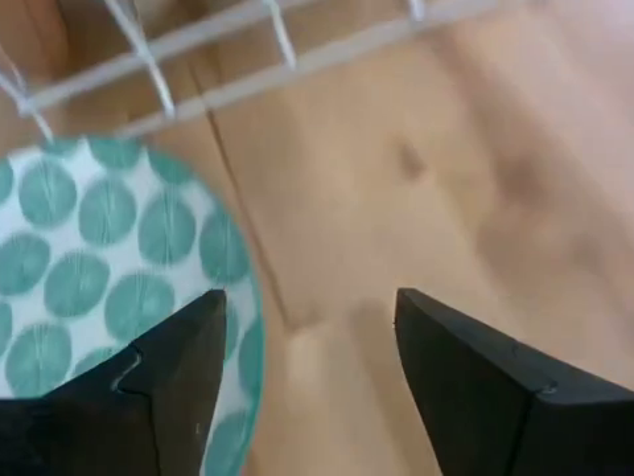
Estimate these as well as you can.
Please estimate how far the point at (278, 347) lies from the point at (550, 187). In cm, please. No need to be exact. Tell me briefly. I get 14 centimetres.
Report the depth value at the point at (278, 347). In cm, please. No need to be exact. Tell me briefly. That's 19 centimetres.
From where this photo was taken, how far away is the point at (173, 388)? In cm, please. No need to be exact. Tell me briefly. 7 centimetres, roughly.
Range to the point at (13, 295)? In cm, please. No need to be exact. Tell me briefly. Maybe 20 centimetres.
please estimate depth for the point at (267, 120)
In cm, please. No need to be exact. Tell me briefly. I'd estimate 22 centimetres.
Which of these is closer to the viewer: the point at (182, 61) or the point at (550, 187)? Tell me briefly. The point at (550, 187) is closer to the camera.
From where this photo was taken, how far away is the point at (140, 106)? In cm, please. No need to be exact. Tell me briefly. Close to 24 centimetres.
